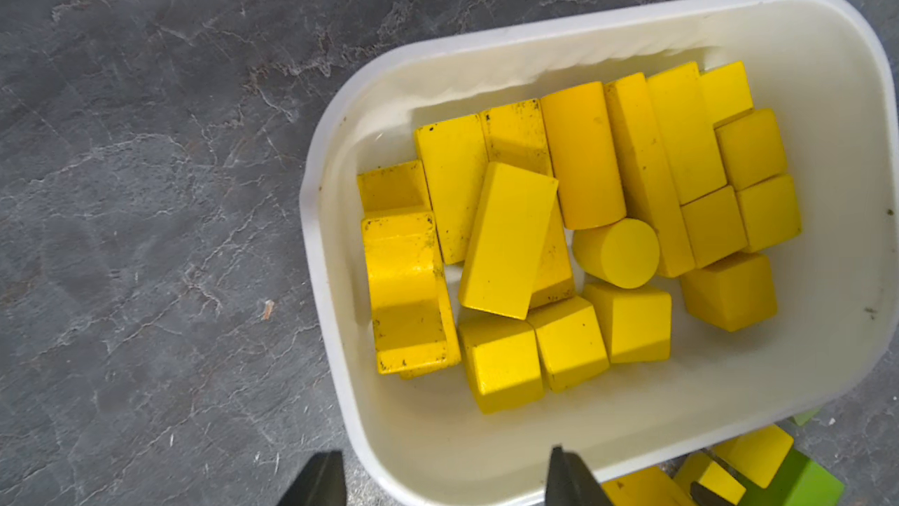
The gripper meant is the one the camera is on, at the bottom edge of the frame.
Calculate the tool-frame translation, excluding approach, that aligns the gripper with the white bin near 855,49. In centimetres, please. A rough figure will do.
17 centimetres to the right, then 6 centimetres up.
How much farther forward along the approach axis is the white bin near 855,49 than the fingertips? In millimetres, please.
Approx. 142 millimetres.
